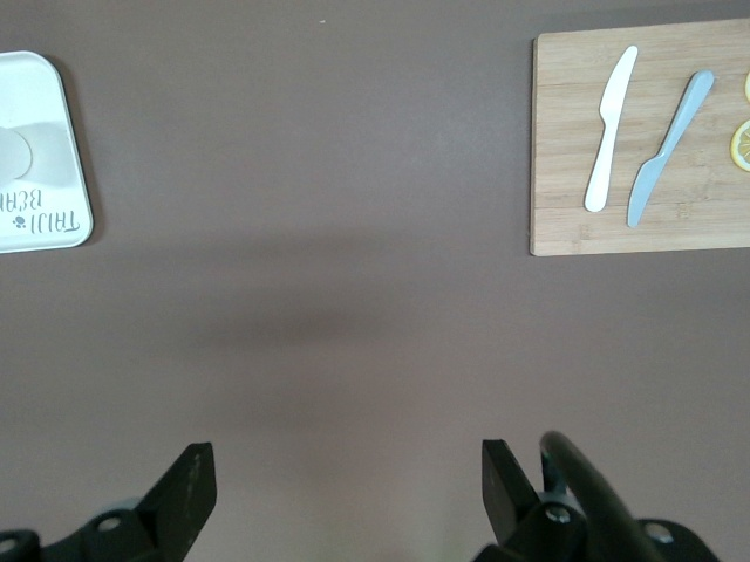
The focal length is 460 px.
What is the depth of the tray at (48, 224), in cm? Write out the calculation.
Physical size ≈ 21.8 cm
Edge pixels: (46, 60), (46, 248)
Size in pixels = 248 - 60 = 188 px
Depth = focal length * physical size / size in pixels = 460 * 21.8 / 188 = 53.3 cm
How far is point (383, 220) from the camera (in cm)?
53.5
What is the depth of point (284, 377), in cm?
58.2
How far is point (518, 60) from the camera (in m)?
0.492
